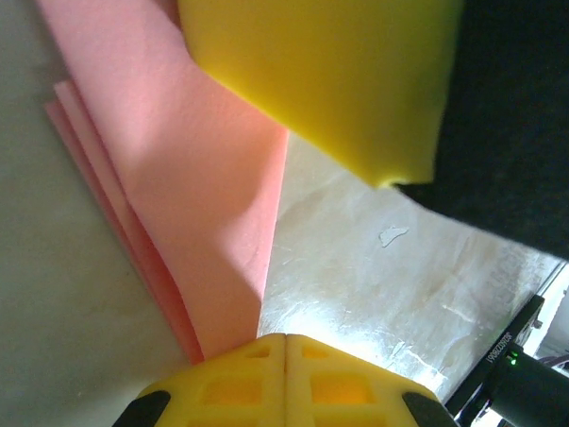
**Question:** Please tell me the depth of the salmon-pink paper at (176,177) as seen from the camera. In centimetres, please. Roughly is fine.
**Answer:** About 6 cm.

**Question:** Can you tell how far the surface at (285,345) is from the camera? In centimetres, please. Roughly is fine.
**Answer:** About 8 cm.

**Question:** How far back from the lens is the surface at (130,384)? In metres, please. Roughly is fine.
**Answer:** About 0.07 m.

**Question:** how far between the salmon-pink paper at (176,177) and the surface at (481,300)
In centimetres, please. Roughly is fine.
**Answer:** About 24 cm.

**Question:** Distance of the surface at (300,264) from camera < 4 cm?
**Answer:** No.

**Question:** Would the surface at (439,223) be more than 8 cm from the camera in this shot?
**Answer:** Yes.

